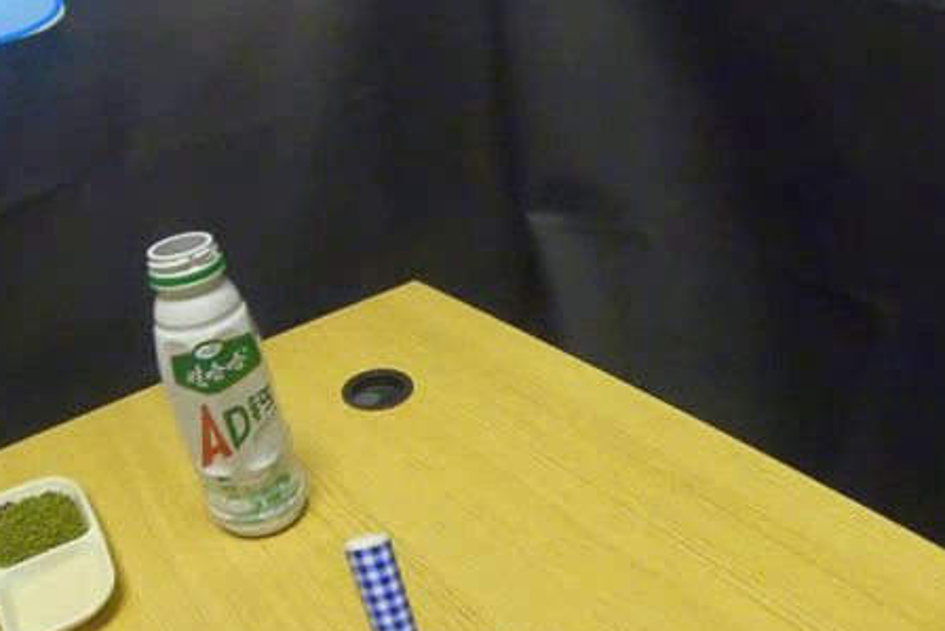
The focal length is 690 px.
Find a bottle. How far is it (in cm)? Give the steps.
Location: (235, 435)
Edges: (171, 401), (267, 369)
Apparent span = √((267 - 171)² + (401 - 369)²) = 101 px
Actual span ≈ 5.2 cm
Distance = focal length · actual span / apparent span = 690 · 5.2 / 101 = 35.5 cm
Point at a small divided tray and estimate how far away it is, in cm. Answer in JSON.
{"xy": [47, 594], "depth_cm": 35.4}
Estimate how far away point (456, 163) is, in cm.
81.1
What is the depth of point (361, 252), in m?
0.795
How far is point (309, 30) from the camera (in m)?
0.652
